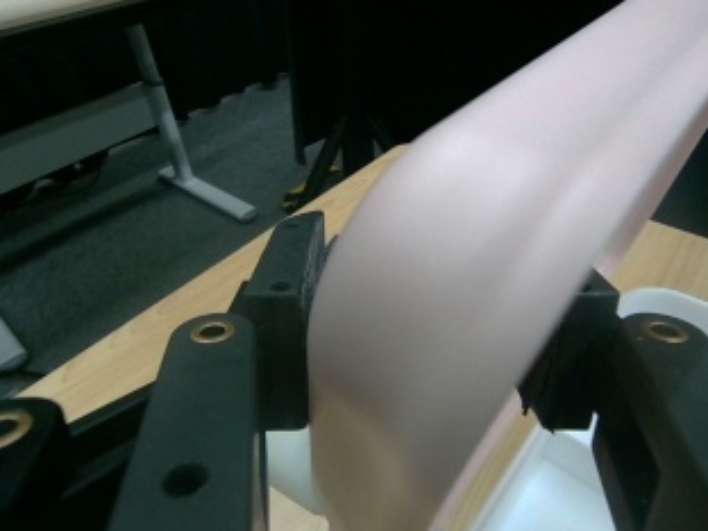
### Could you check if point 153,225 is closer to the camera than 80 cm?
No.

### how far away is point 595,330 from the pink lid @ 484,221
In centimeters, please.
3.1 cm.

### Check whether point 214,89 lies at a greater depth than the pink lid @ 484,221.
Yes.

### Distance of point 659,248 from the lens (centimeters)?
46.4 cm.

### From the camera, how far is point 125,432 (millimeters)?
71 mm.

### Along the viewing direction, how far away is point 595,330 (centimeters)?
7.7 cm.

